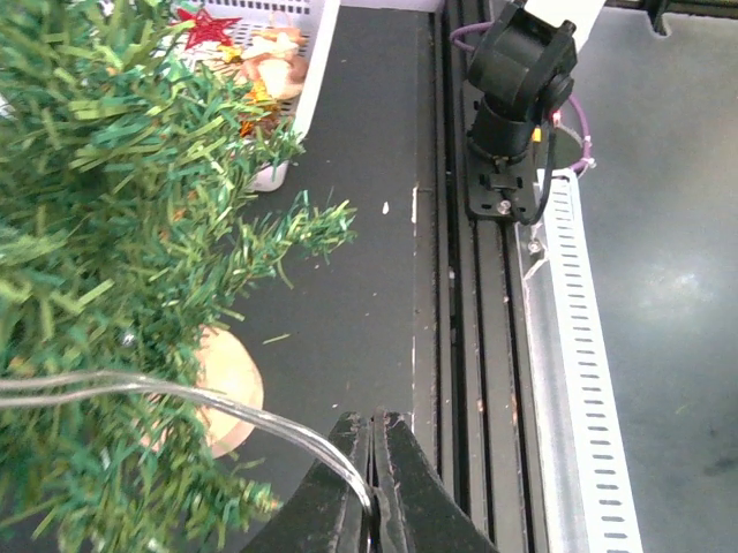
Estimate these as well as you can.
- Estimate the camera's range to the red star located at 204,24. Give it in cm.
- About 55.1cm
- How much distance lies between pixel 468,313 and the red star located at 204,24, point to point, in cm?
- About 47.3cm
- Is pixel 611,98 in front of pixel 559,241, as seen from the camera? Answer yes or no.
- No
